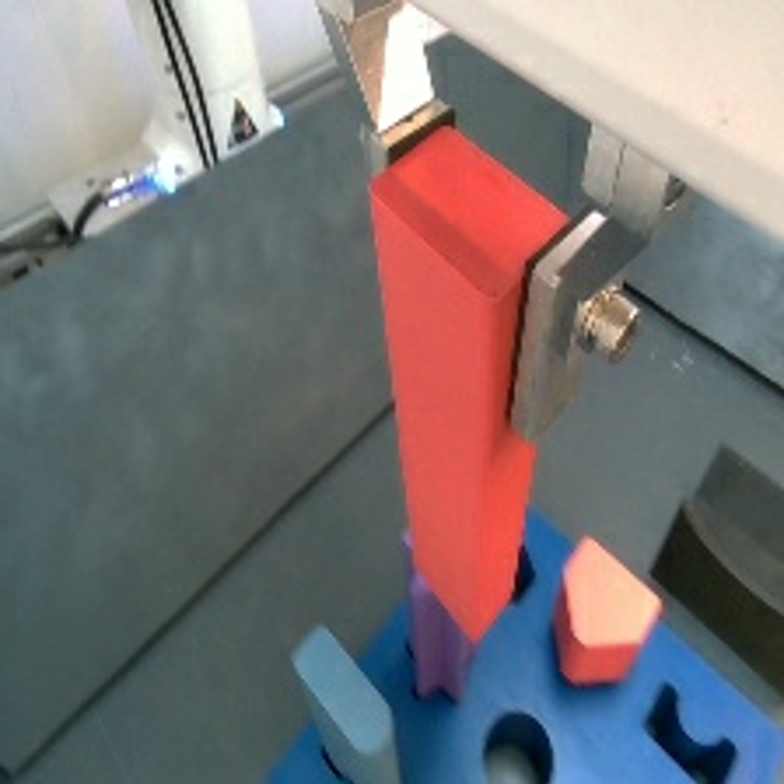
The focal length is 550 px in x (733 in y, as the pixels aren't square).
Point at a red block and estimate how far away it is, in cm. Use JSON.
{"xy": [456, 232], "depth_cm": 11.8}
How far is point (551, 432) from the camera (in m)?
0.52
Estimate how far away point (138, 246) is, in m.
0.40
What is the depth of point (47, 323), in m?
0.37
